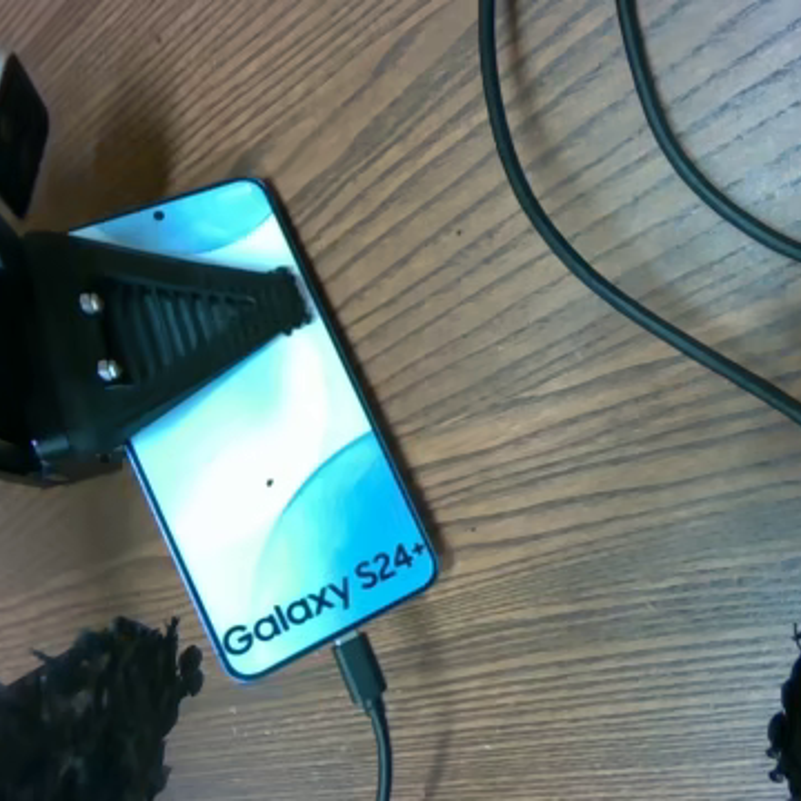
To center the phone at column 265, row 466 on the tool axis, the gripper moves 7.7 cm left and 5.2 cm down.
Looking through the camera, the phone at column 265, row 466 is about 24.5 cm away.
